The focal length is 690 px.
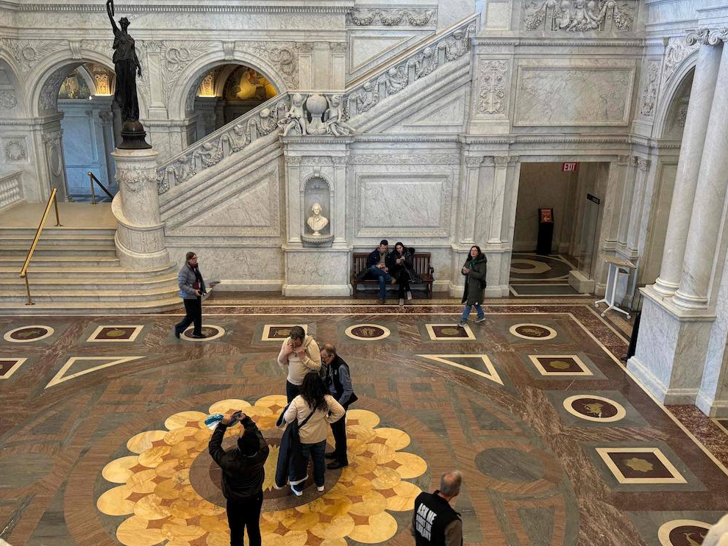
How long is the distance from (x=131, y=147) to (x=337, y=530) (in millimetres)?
9607

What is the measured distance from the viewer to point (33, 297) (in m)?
13.1

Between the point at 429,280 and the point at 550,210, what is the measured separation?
5723mm

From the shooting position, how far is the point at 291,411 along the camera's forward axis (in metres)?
6.86

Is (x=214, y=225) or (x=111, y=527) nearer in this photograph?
(x=111, y=527)

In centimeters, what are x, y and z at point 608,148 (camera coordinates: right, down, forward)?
(490, -249, 1425)

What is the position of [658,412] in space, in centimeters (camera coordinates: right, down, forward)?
(411, 196, 970)

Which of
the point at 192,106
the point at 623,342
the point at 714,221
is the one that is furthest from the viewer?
the point at 192,106

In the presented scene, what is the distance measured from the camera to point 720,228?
377 inches

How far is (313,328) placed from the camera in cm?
1240

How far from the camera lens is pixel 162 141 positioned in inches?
672

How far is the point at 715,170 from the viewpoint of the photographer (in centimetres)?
943

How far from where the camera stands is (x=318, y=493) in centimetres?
746

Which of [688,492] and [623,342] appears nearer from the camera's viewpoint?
[688,492]

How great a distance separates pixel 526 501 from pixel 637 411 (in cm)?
305

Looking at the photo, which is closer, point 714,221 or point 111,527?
point 111,527

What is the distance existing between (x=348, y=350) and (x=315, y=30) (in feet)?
28.5

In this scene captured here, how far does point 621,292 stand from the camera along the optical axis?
46.5ft

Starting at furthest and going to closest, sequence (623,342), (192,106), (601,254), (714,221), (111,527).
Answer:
(192,106)
(601,254)
(623,342)
(714,221)
(111,527)

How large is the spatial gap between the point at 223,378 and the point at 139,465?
96.7 inches

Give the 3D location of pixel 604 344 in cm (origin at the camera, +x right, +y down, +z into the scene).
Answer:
(417, 125, 1208)

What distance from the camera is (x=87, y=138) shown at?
2349cm

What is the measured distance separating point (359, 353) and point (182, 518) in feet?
15.6
